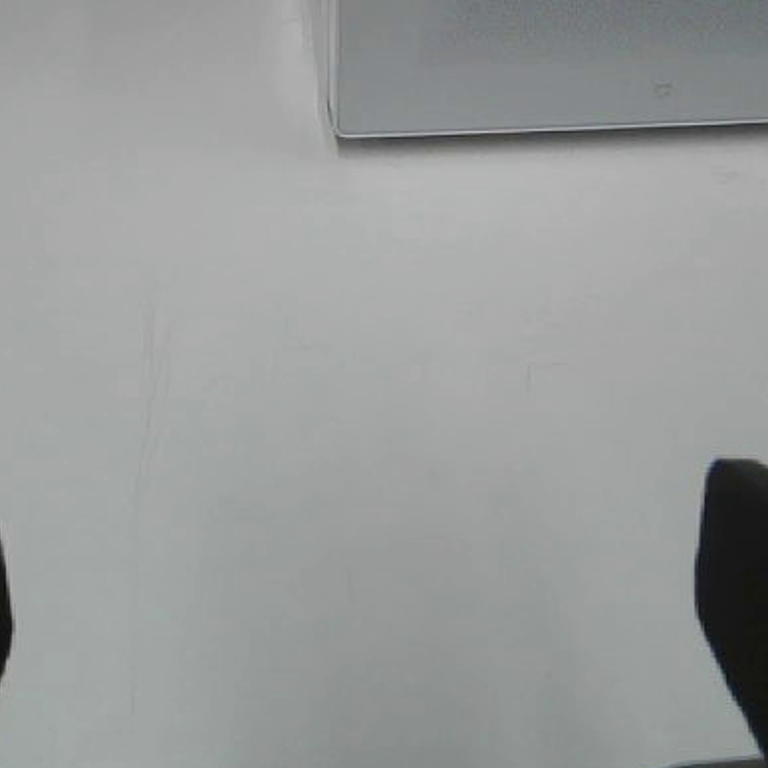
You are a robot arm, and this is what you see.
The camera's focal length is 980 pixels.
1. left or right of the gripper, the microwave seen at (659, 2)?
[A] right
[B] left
[A] right
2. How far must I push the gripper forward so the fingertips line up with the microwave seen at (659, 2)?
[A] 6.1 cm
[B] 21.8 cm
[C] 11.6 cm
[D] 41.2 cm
[D] 41.2 cm
